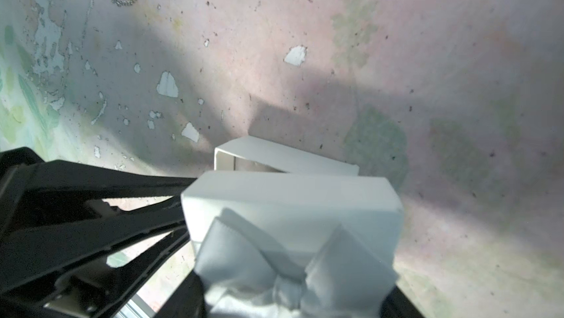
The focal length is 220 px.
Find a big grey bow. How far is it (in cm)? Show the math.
Location: (355, 289)
Edges: (195, 272), (394, 284)
Apparent size = √((394 − 195)² + (284 − 272)²) = 199 px
Actual size ≈ 6.2 cm
Distance from the camera = focal length × actual size ÷ apparent size = 220 × 6.2 ÷ 199 = 6.9 cm
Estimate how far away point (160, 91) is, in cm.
16.8
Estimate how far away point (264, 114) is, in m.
0.14
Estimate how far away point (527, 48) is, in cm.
8.6
